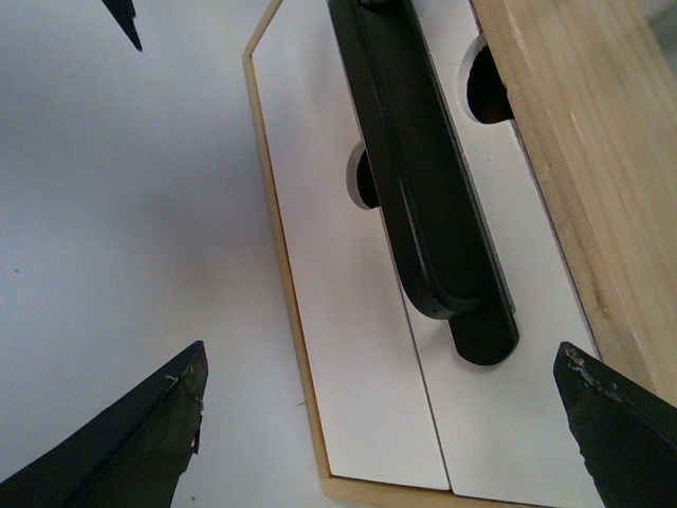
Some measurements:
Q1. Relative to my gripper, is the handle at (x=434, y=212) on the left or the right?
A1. right

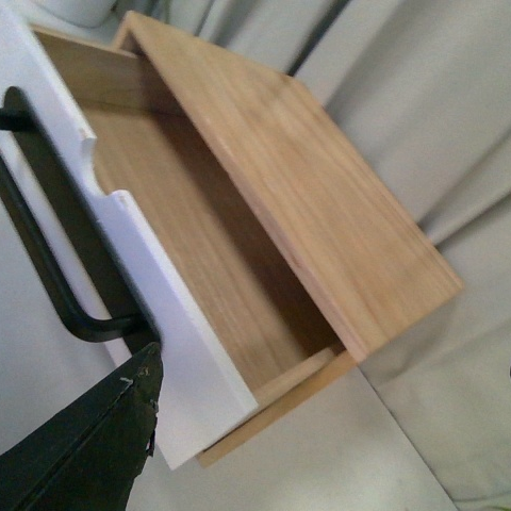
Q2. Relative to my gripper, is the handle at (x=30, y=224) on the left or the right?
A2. left

